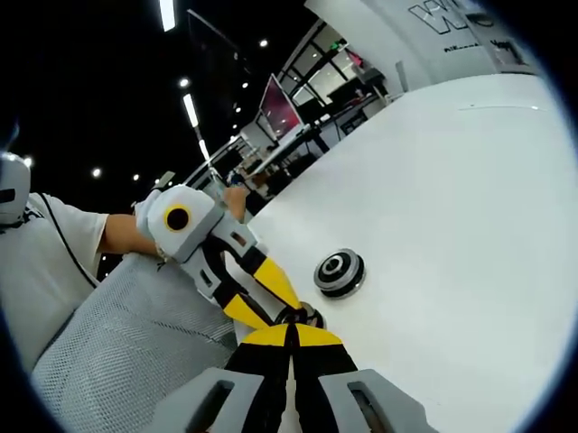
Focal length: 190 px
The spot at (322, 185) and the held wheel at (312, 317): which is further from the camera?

The farther one is the spot at (322, 185).

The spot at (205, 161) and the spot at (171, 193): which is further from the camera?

The farther one is the spot at (205, 161).

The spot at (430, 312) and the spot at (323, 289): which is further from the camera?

The farther one is the spot at (323, 289).

